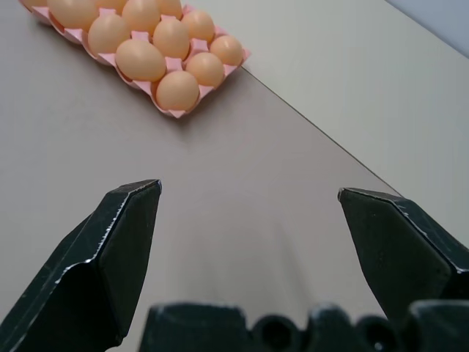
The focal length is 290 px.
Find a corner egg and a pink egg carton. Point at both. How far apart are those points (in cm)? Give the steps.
Corner egg: pixel (206, 66), depth ≈ 29.8 cm
Pink egg carton: pixel (77, 36), depth ≈ 28.8 cm
Difference across the image ≈ 13.1 cm
Depth difference = 29.8 - 28.8 = 1.0 cm
Straight-line distance = √(difference across the image² + depth difference²) = √(13.1² + 1.0²) = 13.1 cm
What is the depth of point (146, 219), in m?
0.086
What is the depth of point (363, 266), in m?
0.087
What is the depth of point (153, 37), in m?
0.308
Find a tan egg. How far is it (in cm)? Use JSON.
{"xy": [74, 14], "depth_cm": 28.9}
